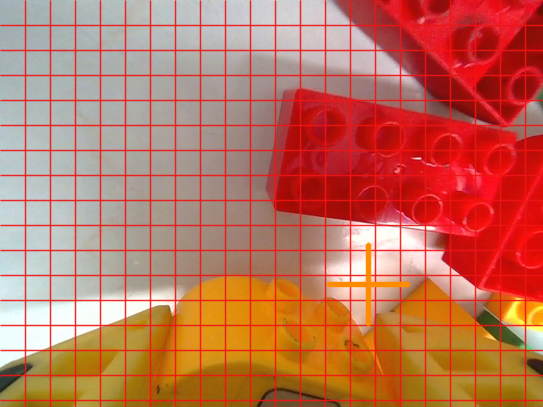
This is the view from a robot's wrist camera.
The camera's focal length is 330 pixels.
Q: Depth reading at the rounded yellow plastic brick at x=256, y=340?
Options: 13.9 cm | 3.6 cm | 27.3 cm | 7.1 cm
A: 7.1 cm
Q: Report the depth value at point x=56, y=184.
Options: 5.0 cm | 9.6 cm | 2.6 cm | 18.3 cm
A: 9.6 cm
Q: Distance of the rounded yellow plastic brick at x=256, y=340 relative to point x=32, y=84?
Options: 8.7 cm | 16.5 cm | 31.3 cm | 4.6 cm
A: 8.7 cm
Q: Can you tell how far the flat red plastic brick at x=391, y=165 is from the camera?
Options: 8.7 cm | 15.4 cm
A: 8.7 cm
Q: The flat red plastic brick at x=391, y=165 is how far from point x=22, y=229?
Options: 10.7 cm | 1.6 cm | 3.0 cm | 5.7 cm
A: 10.7 cm
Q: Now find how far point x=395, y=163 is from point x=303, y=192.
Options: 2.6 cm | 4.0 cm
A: 2.6 cm
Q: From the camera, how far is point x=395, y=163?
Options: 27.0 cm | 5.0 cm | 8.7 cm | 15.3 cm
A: 8.7 cm
